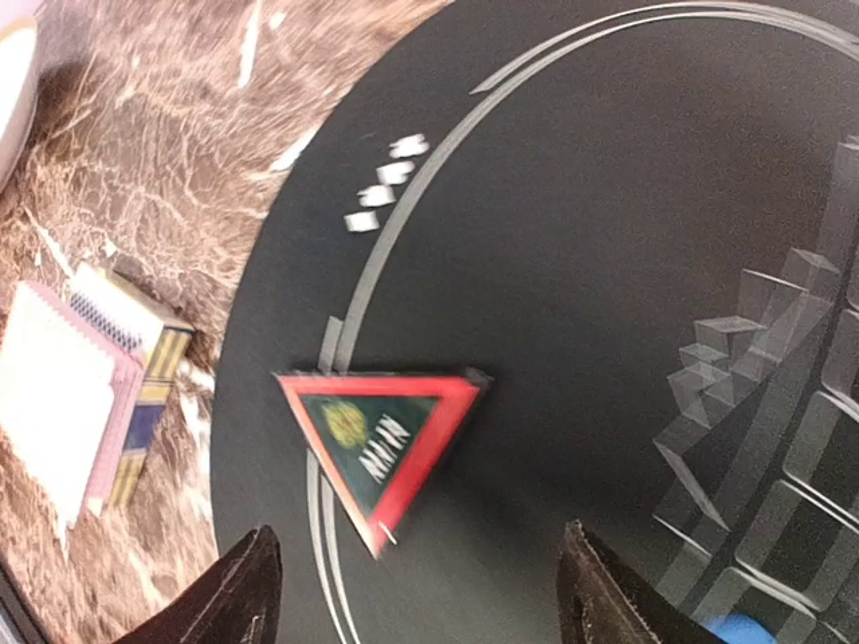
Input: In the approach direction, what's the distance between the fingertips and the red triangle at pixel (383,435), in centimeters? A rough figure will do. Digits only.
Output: 5
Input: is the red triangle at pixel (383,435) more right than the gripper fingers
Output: Nope
